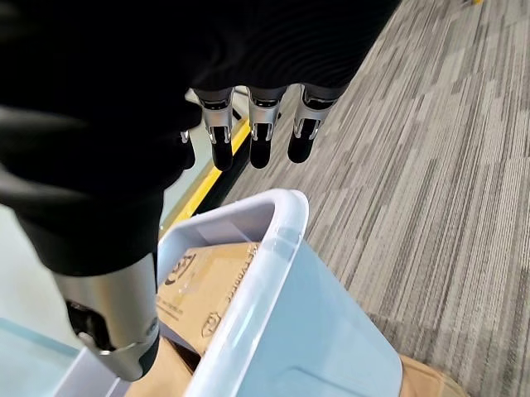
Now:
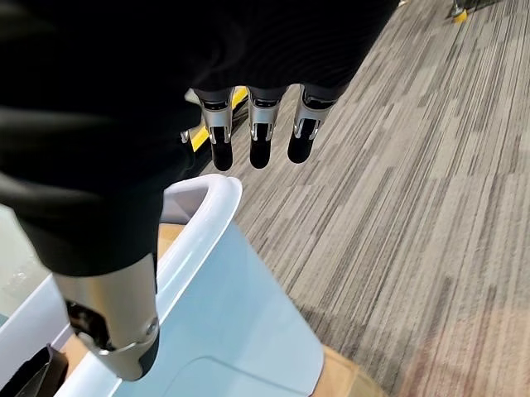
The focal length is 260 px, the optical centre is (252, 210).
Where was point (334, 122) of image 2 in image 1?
[362, 121]
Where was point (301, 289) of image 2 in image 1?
[356, 297]
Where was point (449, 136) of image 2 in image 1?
[494, 119]
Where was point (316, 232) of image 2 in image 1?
[362, 236]
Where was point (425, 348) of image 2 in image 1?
[511, 348]
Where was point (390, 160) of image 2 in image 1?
[432, 152]
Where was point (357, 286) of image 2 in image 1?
[419, 288]
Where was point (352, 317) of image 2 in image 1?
[420, 321]
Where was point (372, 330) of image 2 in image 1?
[445, 334]
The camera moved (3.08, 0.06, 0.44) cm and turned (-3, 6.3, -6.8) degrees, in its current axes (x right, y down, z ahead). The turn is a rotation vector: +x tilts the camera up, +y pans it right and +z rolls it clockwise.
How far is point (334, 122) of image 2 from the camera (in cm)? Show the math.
Same point in image 1: (362, 121)
Lens distortion: small
Without the rotation = (362, 121) rotated by (3, -6.3, 6.8) degrees = (341, 121)
Disparity in x = 341 - 334 = 7 px, too small to triangulate
Depth by eye ≈ 103.9 cm
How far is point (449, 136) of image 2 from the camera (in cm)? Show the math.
Same point in image 1: (494, 119)
Lens distortion: small
Without the rotation = (494, 119) rotated by (3, -6.3, 6.8) degrees = (457, 138)
Disparity in x = 457 - 449 = 8 px, too small to triangulate
Depth by eye ≈ 69.1 cm
